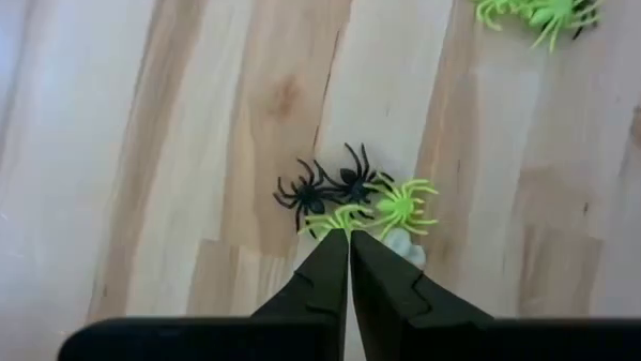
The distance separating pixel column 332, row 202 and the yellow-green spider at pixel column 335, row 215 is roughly 0.006 metres.
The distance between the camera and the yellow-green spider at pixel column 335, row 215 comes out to 0.152 metres.
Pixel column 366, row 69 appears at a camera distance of 0.154 metres.
